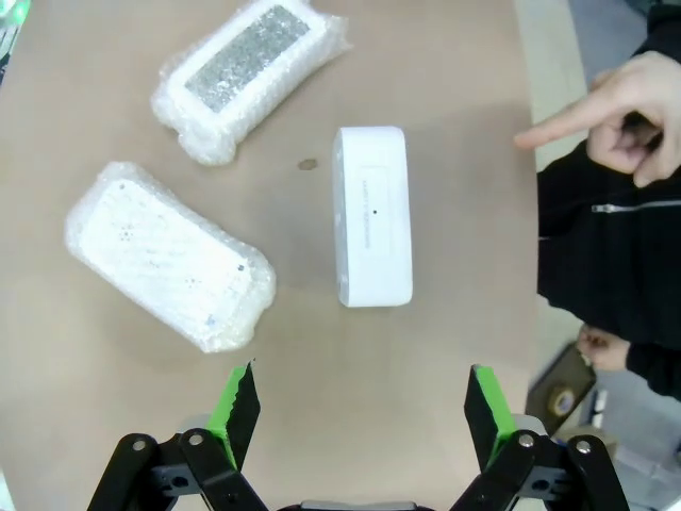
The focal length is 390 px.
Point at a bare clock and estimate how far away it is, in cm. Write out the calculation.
Position in the image: (372, 216)
Edges: (369, 127), (375, 306)
Apparent size = sqrt((375 - 369)^2 + (306 - 127)^2) = 179 px
Physical size: about 13.0 cm
Distance = focal length * physical size / apparent size = 390 * 13.0 / 179 = 28.3 cm
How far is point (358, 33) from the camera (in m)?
0.34
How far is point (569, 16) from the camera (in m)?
1.44
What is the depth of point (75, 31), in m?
0.28
